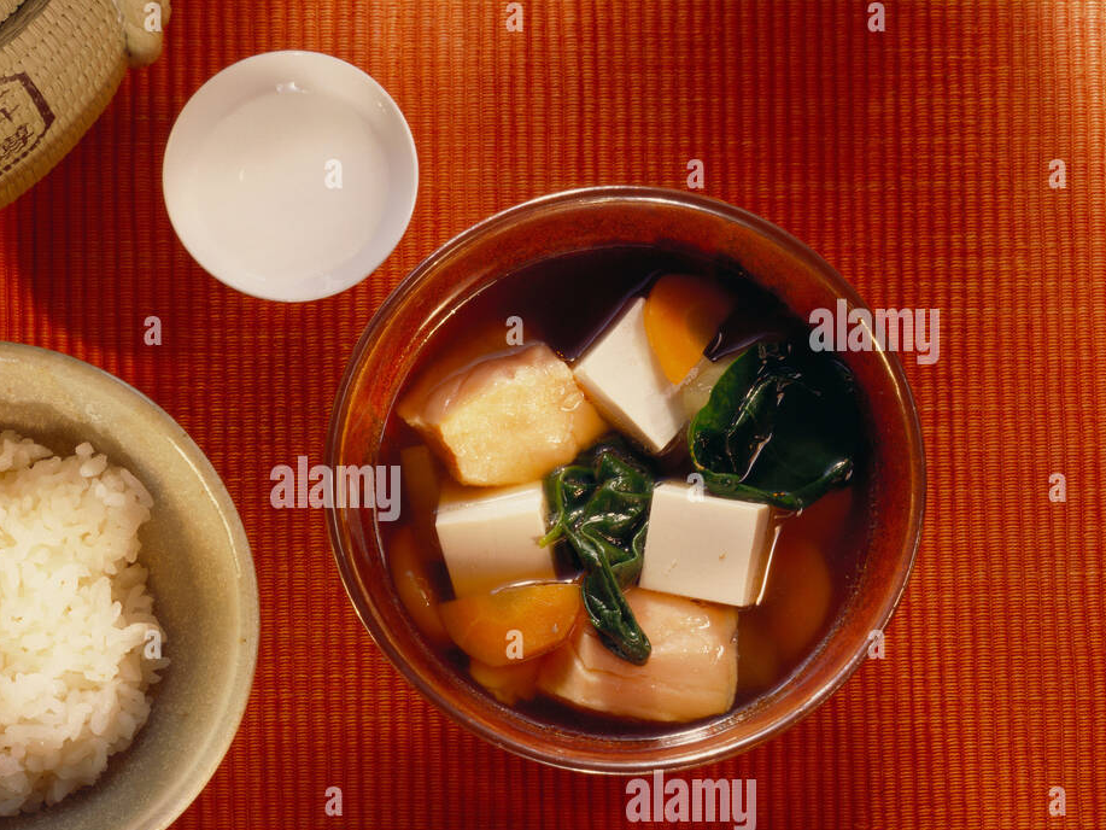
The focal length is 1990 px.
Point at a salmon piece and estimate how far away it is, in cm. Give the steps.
Location: (668, 668)
Edge pixels: (538, 682), (737, 649)
Size in pixels = sqrt((737 - 538)^2 + (682 - 649)^2) = 202 px
Actual size: about 4.1 cm
Distance = focal length * actual size / size in pixels = 1990 * 4.1 / 202 = 40.4 cm
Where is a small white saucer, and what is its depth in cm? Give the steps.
Location: (290, 175)
Edge pixels: (168, 204), (415, 147)
Size in pixels = sqrt((415 - 168)^2 + (204 - 147)^2) = 253 px
Actual size: about 5.7 cm
Distance = focal length * actual size / size in pixels = 1990 * 5.7 / 253 = 44.8 cm
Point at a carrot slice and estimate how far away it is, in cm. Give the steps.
Location: (513, 621)
Edge pixels: (450, 633), (584, 608)
Size in pixels = sqrt((584 - 450)^2 + (633 - 608)^2) = 136 px
Actual size: about 2.7 cm
Distance = focal length * actual size / size in pixels = 1990 * 2.7 / 136 = 39.5 cm
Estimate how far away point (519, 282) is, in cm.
40.7
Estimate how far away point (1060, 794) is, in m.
0.445
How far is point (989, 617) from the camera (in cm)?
44.6
